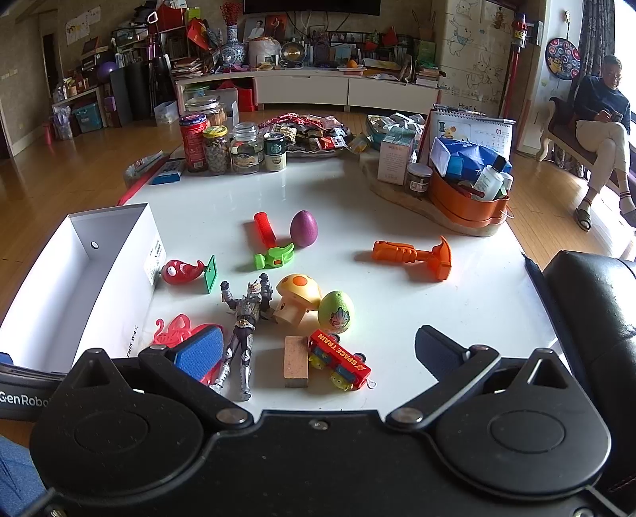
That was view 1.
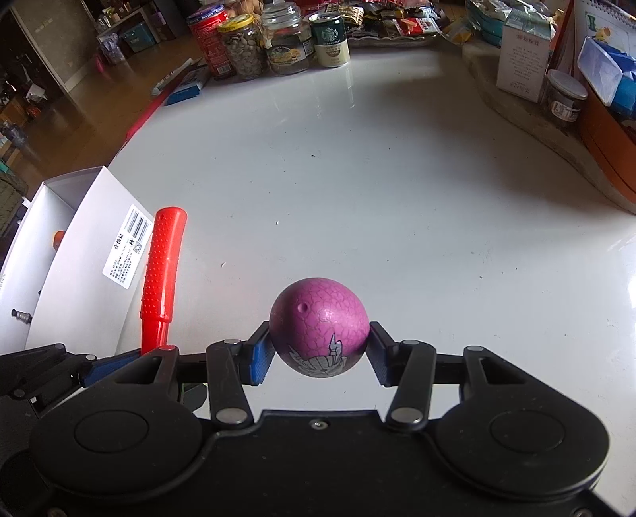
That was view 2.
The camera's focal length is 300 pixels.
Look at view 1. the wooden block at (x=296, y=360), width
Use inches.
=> 1.2
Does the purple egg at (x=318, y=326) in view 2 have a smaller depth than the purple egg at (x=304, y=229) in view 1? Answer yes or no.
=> yes
